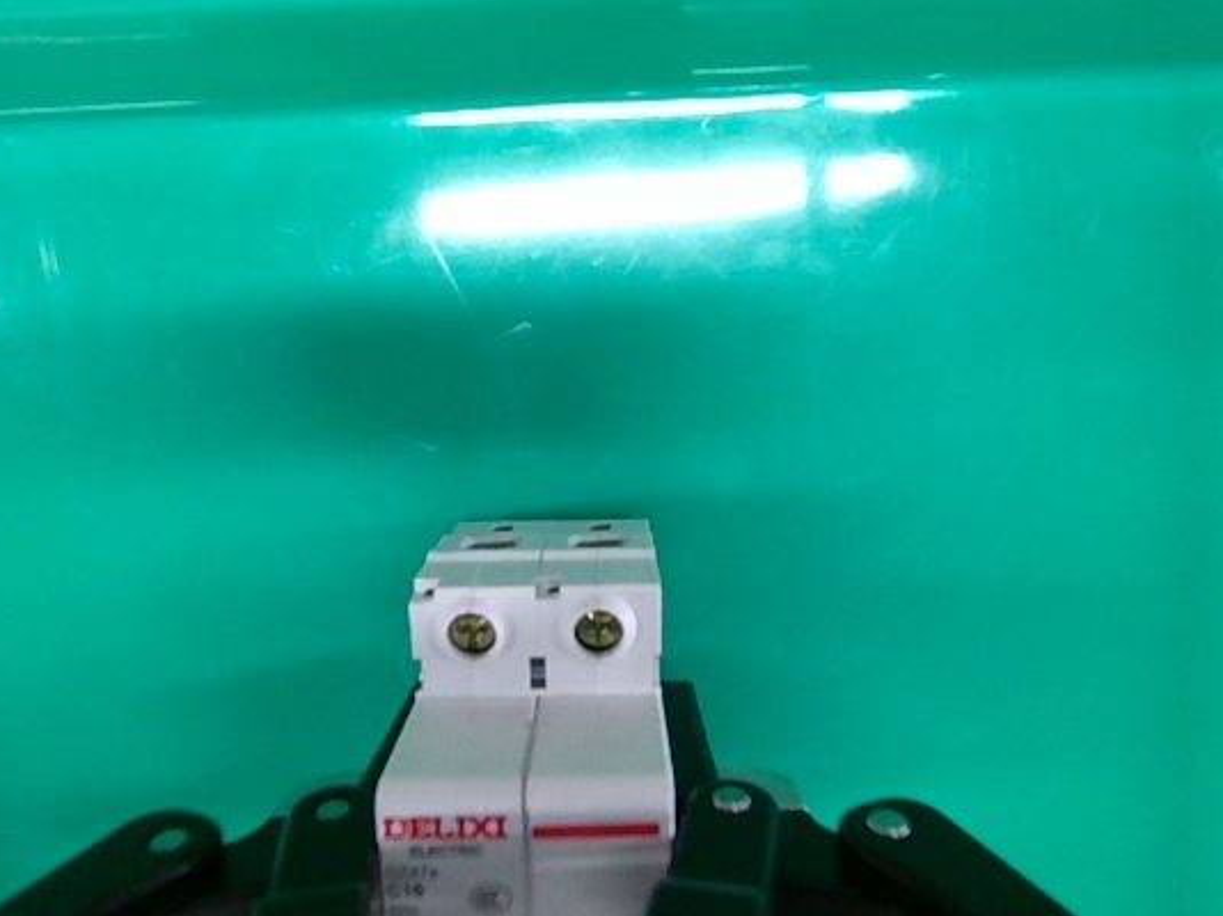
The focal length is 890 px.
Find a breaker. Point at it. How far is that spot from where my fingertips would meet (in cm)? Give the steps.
Where the fingertips would meet: at (551, 729), depth ≈ 16.4 cm
Breaker: at (525, 798), depth ≈ 11.1 cm
Ahead = object depth - fingertip depth = 11.1 - 16.4 = -5.3 cm
Right of the fingertips ≈ 0.0 cm
Down from the fingertips ≈ -1.1 cm
Distance = √(ahead² + right² + down²) = √((-5.3)² + 0.0² + (-1.1)²) = 5.4 cm
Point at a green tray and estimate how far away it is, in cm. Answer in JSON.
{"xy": [857, 237], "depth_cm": 16.7}
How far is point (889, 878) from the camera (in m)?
0.100
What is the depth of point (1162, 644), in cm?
18.2
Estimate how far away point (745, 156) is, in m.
0.164
